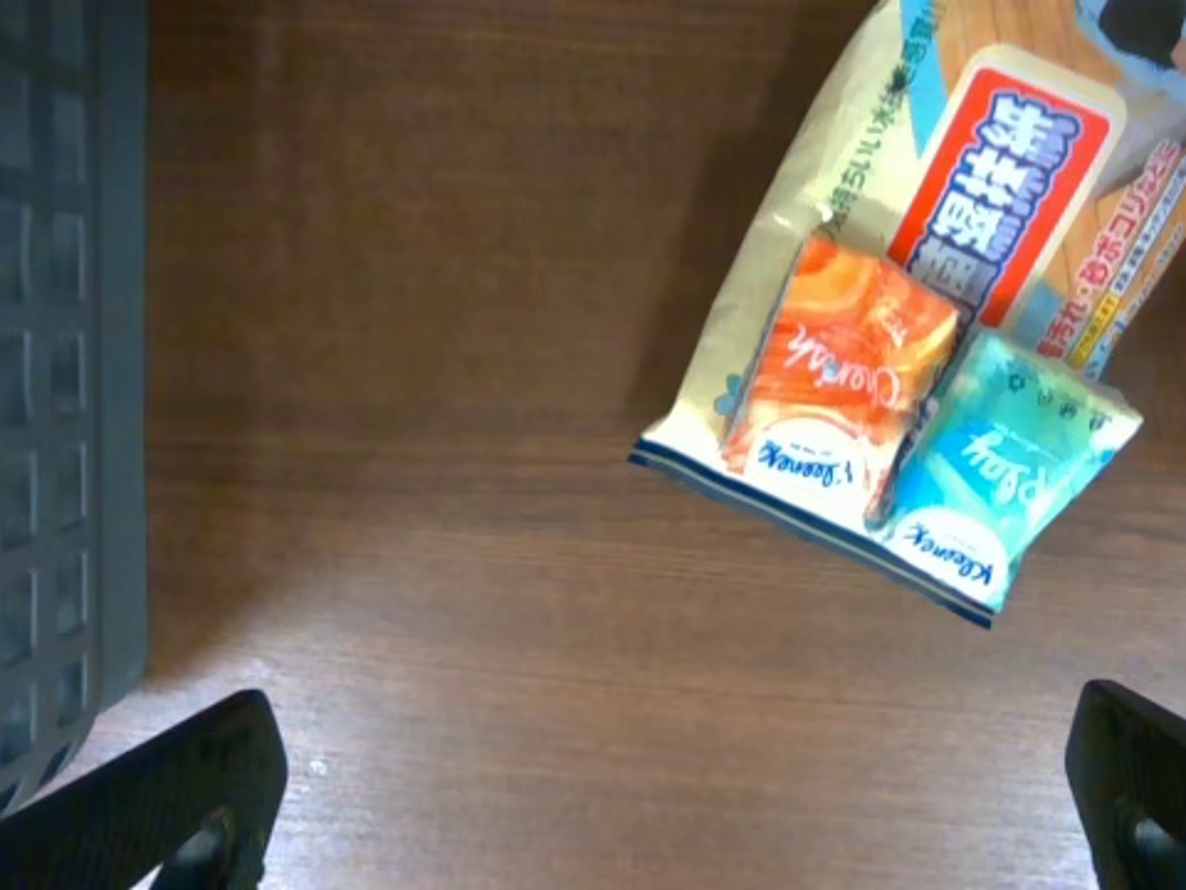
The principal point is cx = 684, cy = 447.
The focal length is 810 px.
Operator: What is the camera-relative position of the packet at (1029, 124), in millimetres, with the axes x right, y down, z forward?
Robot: (105, -97, 241)
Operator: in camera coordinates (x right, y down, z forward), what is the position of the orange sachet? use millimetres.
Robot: (53, -31, 241)
